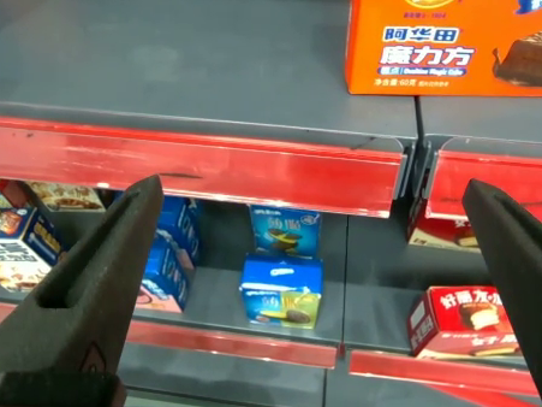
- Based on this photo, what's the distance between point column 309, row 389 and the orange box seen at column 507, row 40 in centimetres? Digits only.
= 73.8
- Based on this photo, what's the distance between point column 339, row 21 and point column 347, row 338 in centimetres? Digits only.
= 43.5
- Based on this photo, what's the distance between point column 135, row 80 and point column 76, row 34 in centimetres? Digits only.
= 7.6
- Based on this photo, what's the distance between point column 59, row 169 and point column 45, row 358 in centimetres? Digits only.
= 21.9
